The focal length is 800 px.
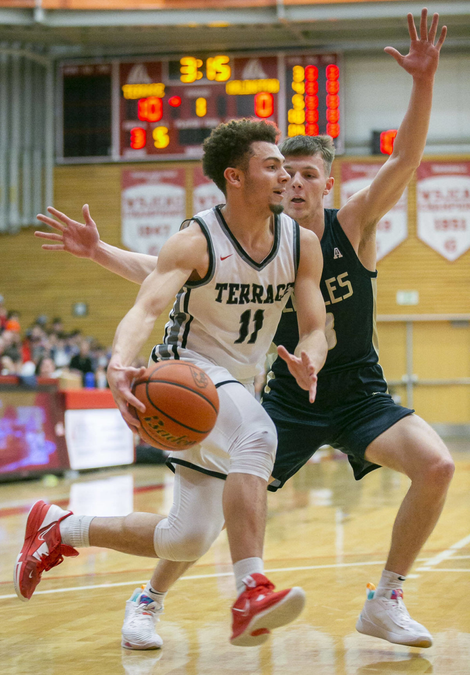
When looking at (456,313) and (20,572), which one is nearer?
(20,572)

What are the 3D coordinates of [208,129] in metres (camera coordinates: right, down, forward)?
(-0.56, -4.47, 17.20)

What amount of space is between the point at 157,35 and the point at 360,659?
16218mm

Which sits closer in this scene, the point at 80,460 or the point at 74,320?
the point at 80,460

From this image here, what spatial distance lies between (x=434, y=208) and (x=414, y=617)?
1484 centimetres

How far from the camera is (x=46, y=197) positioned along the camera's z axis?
1841cm

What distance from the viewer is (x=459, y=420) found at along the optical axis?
17641 millimetres

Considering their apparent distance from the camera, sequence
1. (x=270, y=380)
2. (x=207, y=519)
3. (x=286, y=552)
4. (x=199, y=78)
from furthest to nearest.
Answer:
(x=199, y=78) → (x=286, y=552) → (x=270, y=380) → (x=207, y=519)

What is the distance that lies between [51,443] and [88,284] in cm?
820

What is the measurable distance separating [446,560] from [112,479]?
631cm

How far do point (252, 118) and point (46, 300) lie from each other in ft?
51.6

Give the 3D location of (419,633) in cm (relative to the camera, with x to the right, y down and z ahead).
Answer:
(78, 124, 336)

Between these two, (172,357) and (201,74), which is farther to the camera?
(201,74)

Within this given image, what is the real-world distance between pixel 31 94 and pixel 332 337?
16402 mm

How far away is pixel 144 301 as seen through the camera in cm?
303

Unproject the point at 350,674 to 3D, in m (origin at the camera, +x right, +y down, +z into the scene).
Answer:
(0.44, 1.29, 3.06)

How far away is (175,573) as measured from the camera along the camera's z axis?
3.67 m

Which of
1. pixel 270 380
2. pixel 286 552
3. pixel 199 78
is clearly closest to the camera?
pixel 270 380

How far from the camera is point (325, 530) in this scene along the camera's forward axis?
662cm

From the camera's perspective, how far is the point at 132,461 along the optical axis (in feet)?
41.9

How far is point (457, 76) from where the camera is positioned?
696 inches

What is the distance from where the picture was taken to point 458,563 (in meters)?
5.23

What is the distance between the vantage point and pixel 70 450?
11.1 meters
